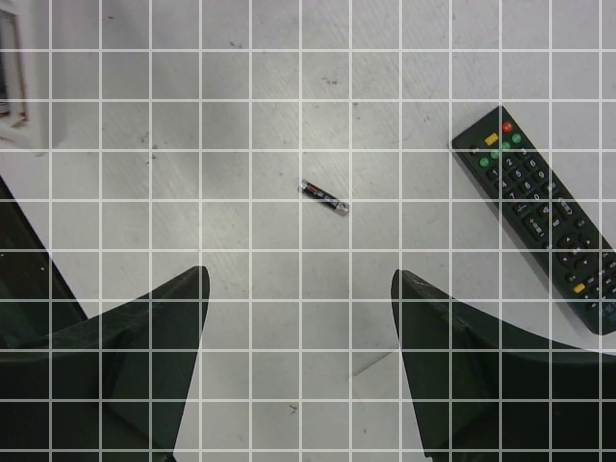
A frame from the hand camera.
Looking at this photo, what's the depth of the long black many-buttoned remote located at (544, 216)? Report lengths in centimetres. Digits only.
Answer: 27.5
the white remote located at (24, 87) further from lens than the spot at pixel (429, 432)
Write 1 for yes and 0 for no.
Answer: 1
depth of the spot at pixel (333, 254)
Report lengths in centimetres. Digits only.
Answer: 30.0
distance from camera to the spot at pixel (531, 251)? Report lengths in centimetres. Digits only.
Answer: 28.4
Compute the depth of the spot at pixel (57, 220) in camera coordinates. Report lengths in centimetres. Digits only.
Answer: 30.3
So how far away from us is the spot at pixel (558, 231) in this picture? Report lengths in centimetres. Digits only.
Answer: 27.6
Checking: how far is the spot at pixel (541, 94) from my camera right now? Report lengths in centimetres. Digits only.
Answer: 29.2
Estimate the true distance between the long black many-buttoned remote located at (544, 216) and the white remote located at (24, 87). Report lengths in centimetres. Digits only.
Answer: 31.5
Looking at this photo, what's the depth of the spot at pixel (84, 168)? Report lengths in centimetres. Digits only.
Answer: 30.1
